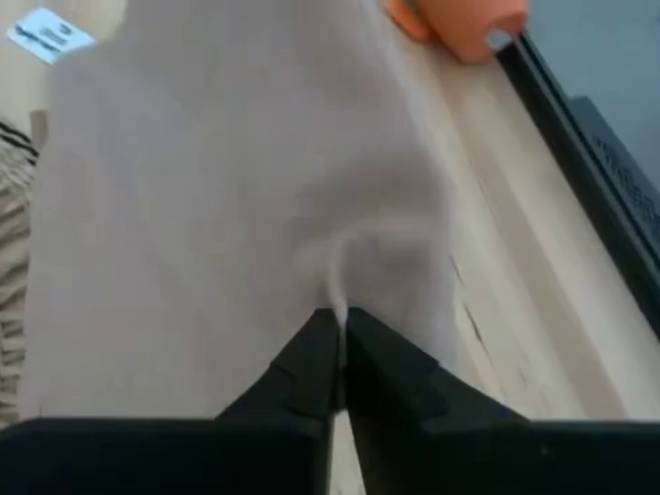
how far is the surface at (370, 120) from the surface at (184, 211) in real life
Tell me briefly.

They're about 10.8cm apart.

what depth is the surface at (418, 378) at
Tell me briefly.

That's 6.9cm.

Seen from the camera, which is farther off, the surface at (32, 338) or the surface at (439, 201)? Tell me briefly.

It's the surface at (32, 338).

